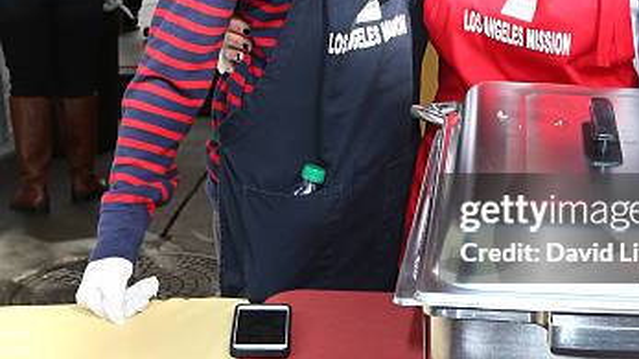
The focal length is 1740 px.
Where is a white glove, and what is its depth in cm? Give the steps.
Pixel: (115, 289)
Edges: (80, 286), (157, 293)
Span in pixels = √((157 − 80)² + (293 − 286)²) = 77 px
Actual span ≈ 9.3 cm
Depth = focal length × actual span ÷ span in pixels = 1740 × 9.3 ÷ 77 = 210.2 cm
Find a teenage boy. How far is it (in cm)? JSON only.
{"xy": [304, 13], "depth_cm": 238.8}
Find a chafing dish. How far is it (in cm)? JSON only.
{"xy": [593, 267], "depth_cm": 170.7}
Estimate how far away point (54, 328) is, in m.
2.096
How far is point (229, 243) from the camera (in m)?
2.515
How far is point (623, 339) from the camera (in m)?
1.706
